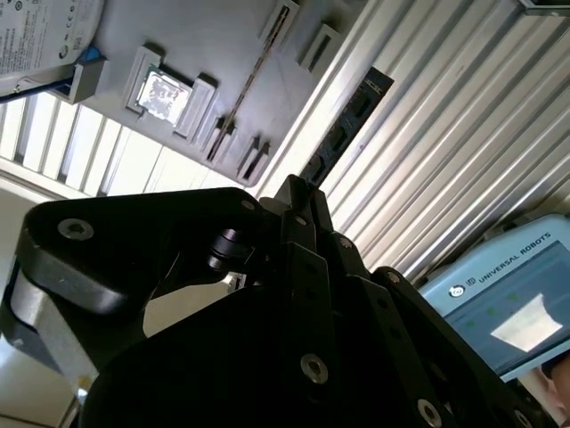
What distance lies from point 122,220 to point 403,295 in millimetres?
83

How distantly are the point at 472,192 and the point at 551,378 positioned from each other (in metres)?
0.58

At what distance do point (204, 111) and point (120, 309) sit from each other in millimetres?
255

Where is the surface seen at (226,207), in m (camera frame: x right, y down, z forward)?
(-0.017, -0.002, 0.103)

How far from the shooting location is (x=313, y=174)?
15.6 cm

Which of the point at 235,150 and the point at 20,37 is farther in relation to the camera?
the point at 235,150

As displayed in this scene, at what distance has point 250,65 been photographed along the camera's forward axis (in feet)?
0.95

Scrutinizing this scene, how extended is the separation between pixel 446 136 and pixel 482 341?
0.26m

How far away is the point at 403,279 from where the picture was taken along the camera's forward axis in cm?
12.0

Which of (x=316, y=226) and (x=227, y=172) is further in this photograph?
(x=227, y=172)

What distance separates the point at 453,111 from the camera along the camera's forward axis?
0.32m

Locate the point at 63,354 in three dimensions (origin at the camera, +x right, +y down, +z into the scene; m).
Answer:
(-0.042, 0.027, 0.067)

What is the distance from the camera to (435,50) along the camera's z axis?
289mm

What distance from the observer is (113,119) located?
0.31 meters

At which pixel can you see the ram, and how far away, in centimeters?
(343, 134), 14.7 centimeters

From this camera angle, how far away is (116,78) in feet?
0.95

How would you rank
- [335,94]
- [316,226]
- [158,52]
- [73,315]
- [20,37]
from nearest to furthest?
1. [73,315]
2. [316,226]
3. [20,37]
4. [158,52]
5. [335,94]

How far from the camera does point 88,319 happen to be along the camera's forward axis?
6.8cm
